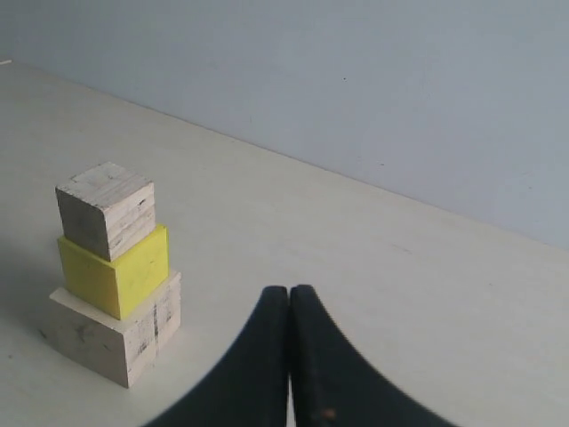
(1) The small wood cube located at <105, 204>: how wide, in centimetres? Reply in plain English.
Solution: I'd estimate 7.6 cm.
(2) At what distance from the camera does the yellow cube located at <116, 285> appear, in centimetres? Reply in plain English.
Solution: Somewhere near 34.2 cm.
